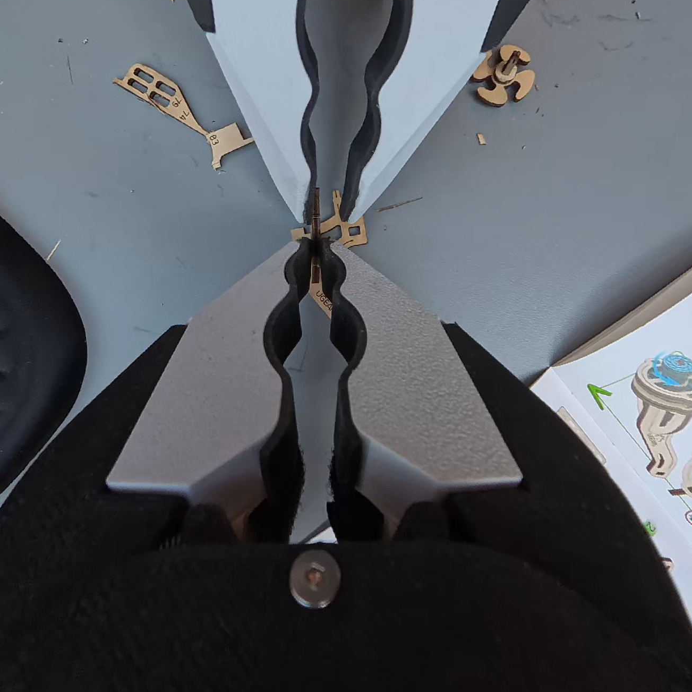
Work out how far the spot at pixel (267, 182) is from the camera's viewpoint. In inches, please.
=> 6.4 in
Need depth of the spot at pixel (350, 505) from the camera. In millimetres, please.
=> 176 mm
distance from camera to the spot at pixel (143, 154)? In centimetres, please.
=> 16.3 cm
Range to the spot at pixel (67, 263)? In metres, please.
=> 0.172 m
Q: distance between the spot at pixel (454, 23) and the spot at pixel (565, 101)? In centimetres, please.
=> 8.8 cm
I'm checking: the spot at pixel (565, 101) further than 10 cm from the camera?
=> yep
